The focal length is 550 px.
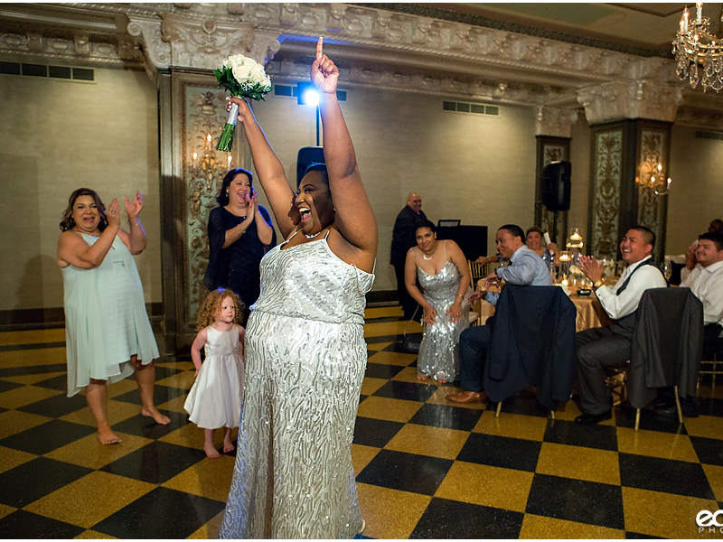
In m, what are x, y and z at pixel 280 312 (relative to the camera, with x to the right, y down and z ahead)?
(-0.24, 0.12, 1.67)

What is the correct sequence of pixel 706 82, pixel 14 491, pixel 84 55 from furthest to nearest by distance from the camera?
pixel 84 55 → pixel 706 82 → pixel 14 491

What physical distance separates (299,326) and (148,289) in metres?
6.08

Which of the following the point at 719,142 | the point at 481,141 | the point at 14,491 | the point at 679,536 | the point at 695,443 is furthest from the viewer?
the point at 719,142

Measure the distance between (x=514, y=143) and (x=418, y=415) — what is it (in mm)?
6854

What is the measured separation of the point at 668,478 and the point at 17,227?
684cm

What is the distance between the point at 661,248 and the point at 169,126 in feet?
22.7

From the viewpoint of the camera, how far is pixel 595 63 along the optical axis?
7.30 metres

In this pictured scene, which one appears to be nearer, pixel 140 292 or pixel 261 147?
pixel 261 147

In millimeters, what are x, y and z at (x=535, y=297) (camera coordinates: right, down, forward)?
(1075, 165, 3385)

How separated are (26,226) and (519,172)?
24.0ft

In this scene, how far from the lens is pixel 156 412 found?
3.50 metres

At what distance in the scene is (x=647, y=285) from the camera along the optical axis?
11.1 ft

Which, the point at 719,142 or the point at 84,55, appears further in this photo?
the point at 719,142

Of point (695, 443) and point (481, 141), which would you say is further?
point (481, 141)

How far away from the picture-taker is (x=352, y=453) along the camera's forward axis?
3.02m

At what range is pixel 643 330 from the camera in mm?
3274

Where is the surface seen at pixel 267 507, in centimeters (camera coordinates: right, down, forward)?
(-30, 76, 178)

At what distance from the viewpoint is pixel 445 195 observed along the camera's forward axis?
8727mm

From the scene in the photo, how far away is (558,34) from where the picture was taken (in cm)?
693

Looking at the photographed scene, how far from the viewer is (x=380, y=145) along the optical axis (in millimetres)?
8223

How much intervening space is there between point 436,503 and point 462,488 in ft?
0.65

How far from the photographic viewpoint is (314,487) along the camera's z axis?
5.60 ft
